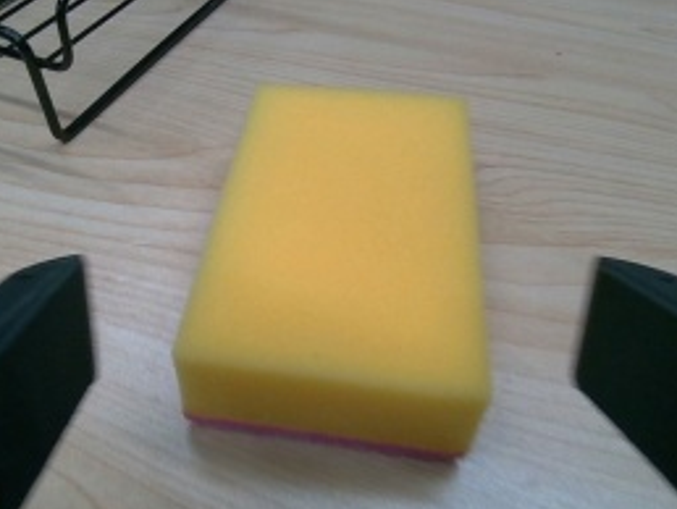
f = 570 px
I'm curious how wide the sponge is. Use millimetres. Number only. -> 66
